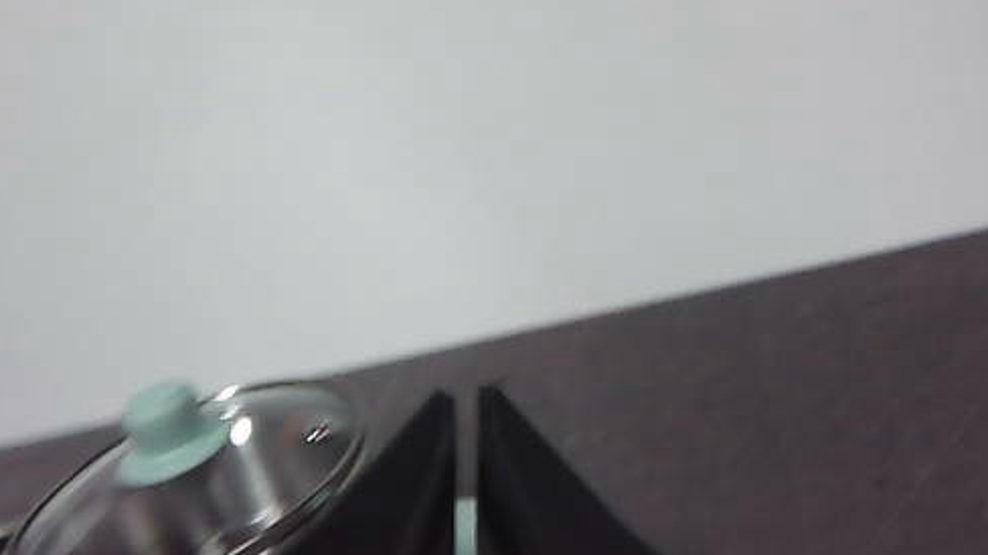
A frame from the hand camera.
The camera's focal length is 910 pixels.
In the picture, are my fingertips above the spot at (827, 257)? Nope
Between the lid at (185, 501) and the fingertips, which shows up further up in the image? The fingertips
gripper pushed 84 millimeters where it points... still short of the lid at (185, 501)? Yep
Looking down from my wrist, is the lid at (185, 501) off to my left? Yep
